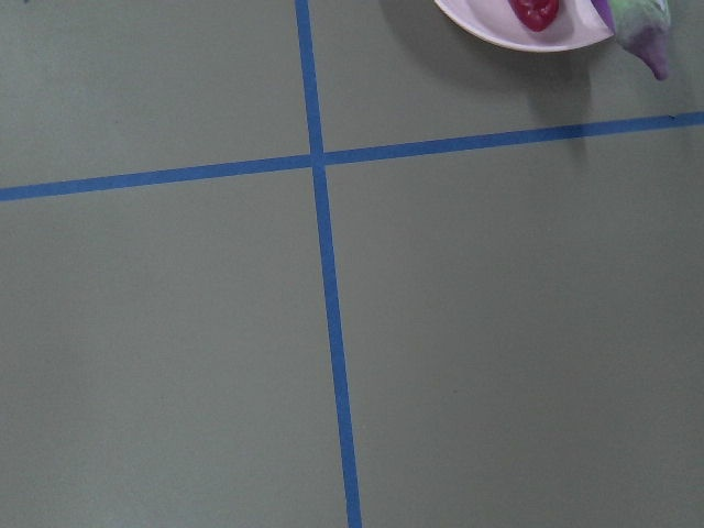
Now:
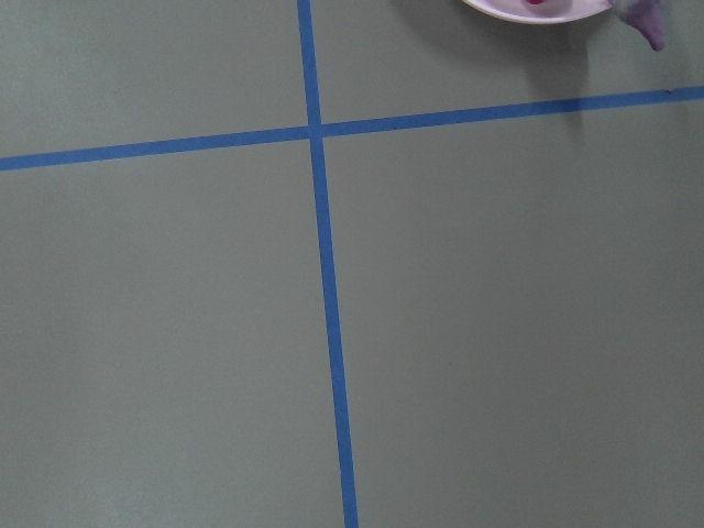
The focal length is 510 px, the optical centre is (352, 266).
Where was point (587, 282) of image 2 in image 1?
[592, 309]
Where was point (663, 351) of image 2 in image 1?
[669, 379]
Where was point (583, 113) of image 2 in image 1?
[586, 140]
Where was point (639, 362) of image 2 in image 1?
[645, 390]
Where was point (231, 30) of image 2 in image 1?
[233, 58]
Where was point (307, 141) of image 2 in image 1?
[309, 169]
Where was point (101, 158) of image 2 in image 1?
[103, 188]
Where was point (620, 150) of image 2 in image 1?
[624, 176]
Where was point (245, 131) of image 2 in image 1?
[248, 160]
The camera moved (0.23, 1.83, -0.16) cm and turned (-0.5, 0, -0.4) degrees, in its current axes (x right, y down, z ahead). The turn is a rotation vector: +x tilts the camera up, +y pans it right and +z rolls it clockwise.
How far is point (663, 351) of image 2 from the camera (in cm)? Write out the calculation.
Match in image 1: (669, 379)
Lens distortion: small
Corrected for the turn = (669, 379) rotated by (0.5, 0, 0.4) degrees = (668, 377)
Shift in y = 377 - 351 = 26 px
Pixels from centre = 377 - 266 = 111 px
Depth = (focal length * move down - pixels from centre * move ahead) / shift = (510 * 1.83 - 111 * (-0.16)) / 26 = (933.3 - (-17.76)) / 26 = 951.06 / 26 = 36.6 cm
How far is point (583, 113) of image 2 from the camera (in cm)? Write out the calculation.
Match in image 1: (586, 140)
Lens distortion: small
Corrected for the turn = (586, 140) rotated by (0.5, 0, 0.4) degrees = (587, 137)
Shift in y = 137 - 113 = 24 px
Pixels from centre = 137 - 266 = -129 px
Depth = (focal length * move down - pixels from centre * move ahead) / shift = (510 * 1.83 - (-129) * (-0.16)) / 24 = (933.3 - 20.64) / 24 = 912.66 / 24 = 38.0 cm
